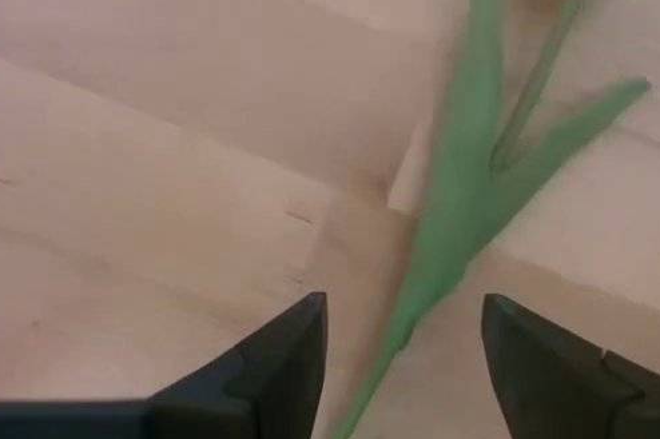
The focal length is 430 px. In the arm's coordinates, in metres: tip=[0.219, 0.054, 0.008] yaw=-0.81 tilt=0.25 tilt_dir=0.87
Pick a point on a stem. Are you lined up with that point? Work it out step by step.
Stem: pixel (412, 310)
Going straight down, the gripper lands at: (405, 288)
Gap right in the image ≈ 0.002 m
Gap up in the image ≈ -0.006 m
Image right, in the arm's axes = (cos(yaw), sin(yaw)) = (cos(-0.81), sin(-0.81)) = (0.689, -0.724)
Image up, in the arm's axes = (-sin(yaw), cos(yaw)) = (0.724, 0.689)
Move = gap right × image right + gap up × image up = 0.002 × (0.689, -0.724) + (-0.006) × (0.724, 0.689) = (-0.003, -0.006) m
New position = tip + move = (0.219, 0.054) + (-0.003, -0.006) = (0.216, 0.048) m
Length of the move = √((-0.003)² + (-0.006)²) = 0.007 m
Lined up (within 0.02 m)? 0.007 < 0.02, so yes
